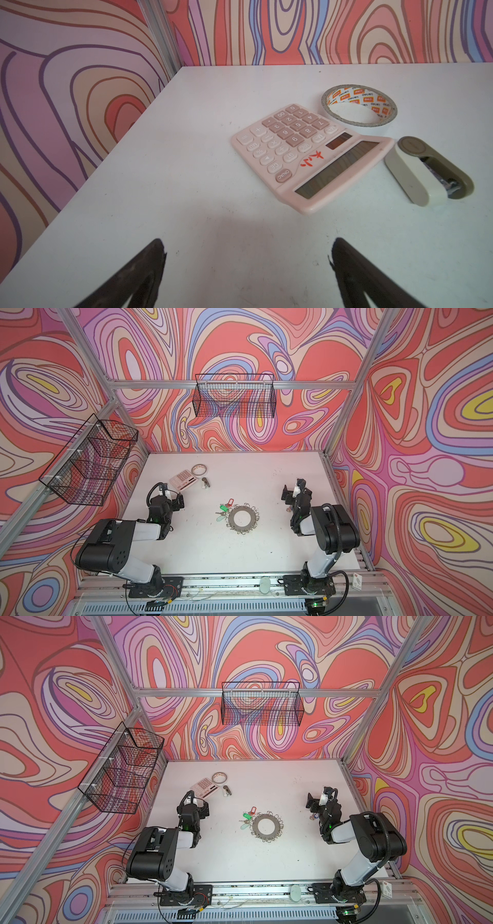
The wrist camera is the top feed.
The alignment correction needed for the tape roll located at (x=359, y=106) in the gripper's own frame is 17.0 centimetres right and 2.7 centimetres up.
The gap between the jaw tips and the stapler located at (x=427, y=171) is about 18.8 centimetres.
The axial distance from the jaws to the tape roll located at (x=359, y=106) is 19.7 centimetres.
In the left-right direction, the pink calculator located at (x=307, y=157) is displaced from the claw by 6.5 centimetres right.
